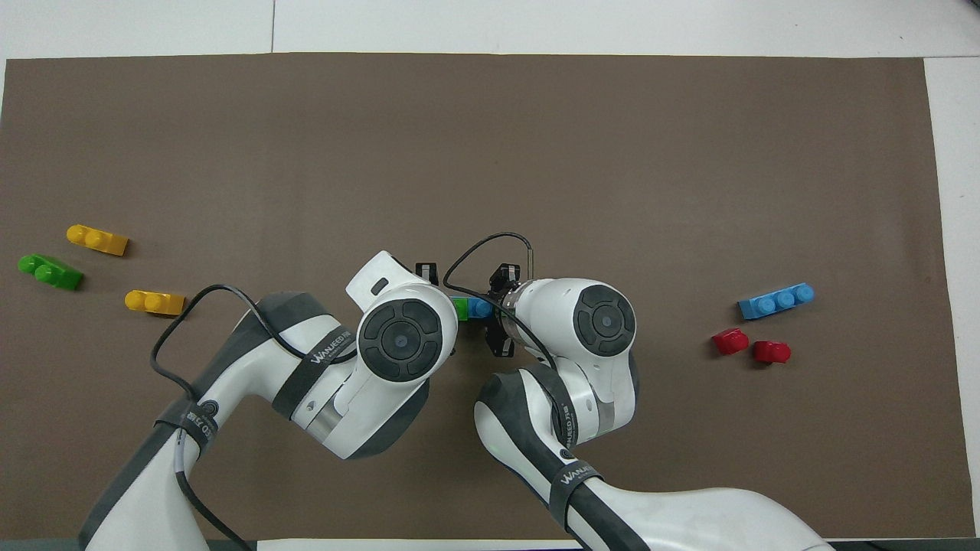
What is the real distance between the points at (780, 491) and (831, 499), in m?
0.079
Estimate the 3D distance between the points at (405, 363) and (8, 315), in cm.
82.3
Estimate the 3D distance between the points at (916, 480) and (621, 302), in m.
0.673
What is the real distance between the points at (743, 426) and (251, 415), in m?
0.780
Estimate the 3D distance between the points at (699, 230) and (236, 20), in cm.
87.0
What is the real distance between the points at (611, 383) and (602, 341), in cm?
5.6
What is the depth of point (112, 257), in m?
0.856
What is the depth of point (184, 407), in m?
0.406
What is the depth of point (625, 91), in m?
0.888
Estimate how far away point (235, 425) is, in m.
0.821
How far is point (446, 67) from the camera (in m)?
0.893
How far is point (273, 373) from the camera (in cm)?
45.8
